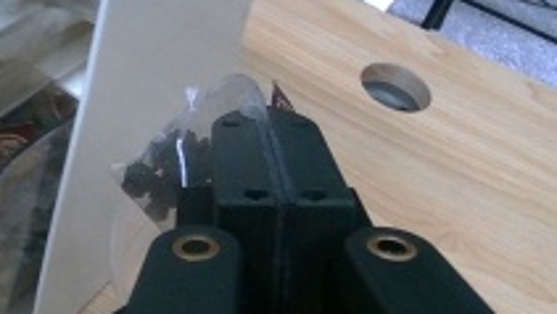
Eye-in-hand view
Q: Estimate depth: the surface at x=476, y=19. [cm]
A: 161.9 cm
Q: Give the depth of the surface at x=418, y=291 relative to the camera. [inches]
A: 2.7 in
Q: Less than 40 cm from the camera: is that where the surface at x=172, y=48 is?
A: Yes
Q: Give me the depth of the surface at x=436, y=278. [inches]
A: 2.8 in
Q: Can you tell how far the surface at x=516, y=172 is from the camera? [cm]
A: 37.4 cm
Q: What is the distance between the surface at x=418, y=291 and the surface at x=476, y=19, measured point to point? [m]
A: 1.680 m
